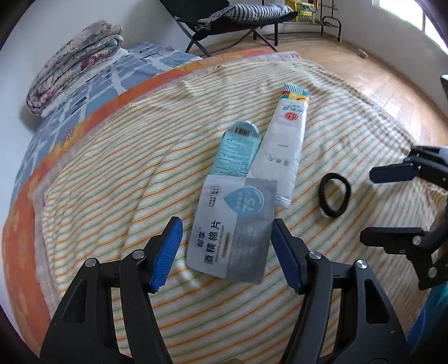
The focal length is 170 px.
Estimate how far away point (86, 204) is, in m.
0.149
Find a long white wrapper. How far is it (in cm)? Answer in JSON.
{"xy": [282, 148], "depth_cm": 14.8}
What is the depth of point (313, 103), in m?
0.205
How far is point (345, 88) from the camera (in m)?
0.238
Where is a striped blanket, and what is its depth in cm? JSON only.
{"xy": [112, 196], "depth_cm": 15.2}
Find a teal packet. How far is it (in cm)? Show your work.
Position in the image: (238, 151)
Endpoints: (219, 144), (254, 156)
Size in pixels = √((254 - 219)² + (156 - 144)²) = 37 px
True size ≈ 3.5 cm
Depth = focal length · true size / size in pixels = 170 · 3.5 / 37 = 16.1 cm
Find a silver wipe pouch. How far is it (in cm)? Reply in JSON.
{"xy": [232, 230], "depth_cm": 11.6}
